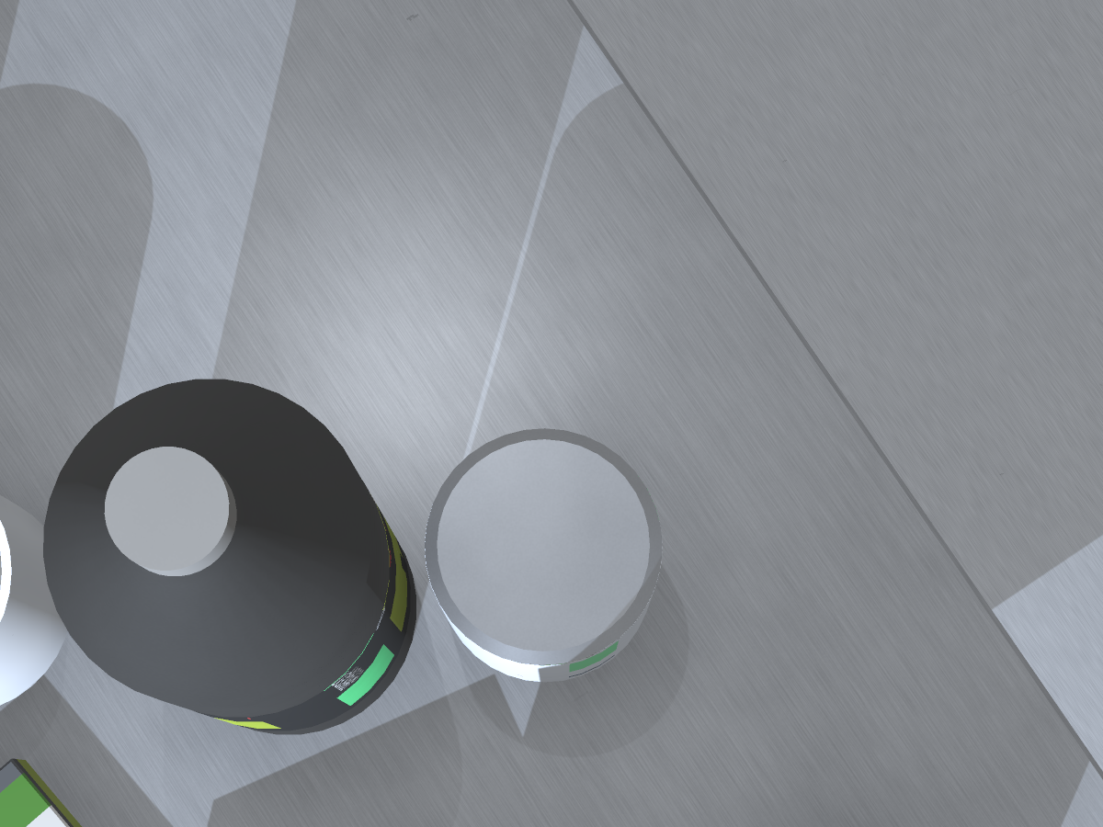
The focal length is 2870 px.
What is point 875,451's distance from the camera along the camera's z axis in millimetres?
1003

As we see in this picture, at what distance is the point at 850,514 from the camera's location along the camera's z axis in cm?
100.0

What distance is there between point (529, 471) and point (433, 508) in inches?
1.27

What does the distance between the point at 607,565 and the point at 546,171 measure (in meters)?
0.187

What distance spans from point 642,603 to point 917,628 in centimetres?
14.5

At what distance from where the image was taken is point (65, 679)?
39.11 inches

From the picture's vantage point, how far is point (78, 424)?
1.006m

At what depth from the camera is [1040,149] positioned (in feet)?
6.510

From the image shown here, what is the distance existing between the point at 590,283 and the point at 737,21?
1.019m

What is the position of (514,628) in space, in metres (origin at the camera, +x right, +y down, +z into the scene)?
(-0.011, 0.066, 0.885)

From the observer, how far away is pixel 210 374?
3.308 ft

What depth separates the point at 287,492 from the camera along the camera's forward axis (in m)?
0.734

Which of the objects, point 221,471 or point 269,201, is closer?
point 221,471

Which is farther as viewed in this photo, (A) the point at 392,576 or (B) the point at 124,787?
(B) the point at 124,787

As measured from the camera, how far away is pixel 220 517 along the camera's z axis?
2.258ft

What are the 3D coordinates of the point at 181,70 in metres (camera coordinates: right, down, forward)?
(-0.132, -0.123, 1.024)

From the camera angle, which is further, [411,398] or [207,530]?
[411,398]
